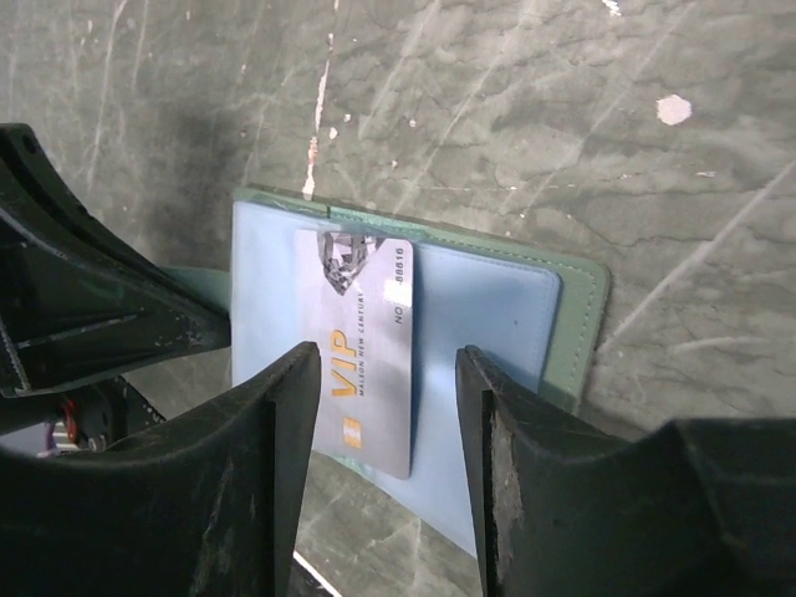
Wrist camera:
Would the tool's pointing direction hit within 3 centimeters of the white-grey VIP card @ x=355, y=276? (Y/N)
Y
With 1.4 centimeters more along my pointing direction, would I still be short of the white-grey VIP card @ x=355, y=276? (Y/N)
Y
